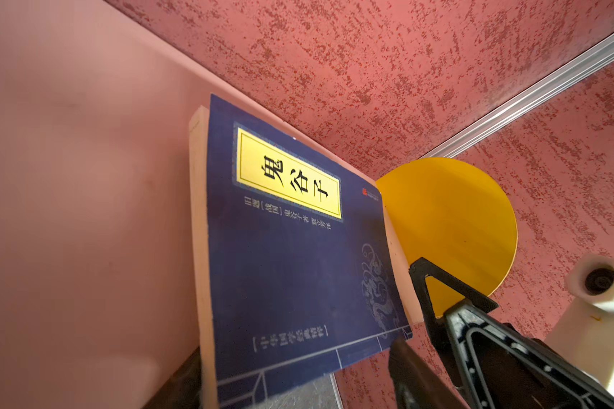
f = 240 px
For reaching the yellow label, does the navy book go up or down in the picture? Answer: up
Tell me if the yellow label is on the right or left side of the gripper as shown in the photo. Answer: left
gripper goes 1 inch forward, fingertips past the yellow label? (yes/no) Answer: no
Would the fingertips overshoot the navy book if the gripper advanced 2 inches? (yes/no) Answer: yes
